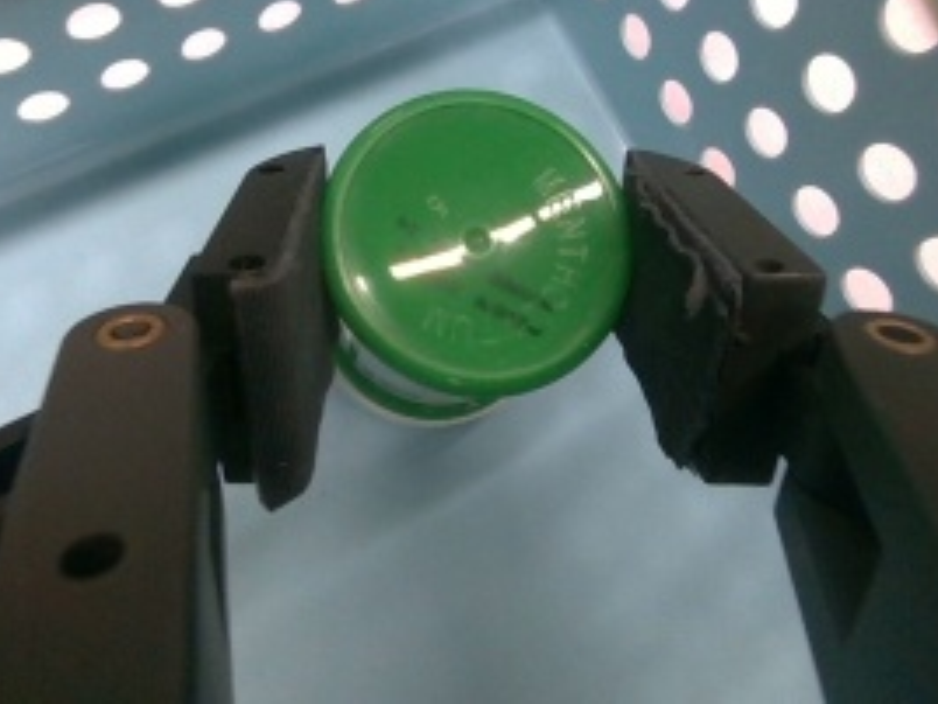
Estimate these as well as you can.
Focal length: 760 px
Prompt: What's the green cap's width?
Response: 0.036m.

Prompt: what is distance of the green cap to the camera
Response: 0.087m.

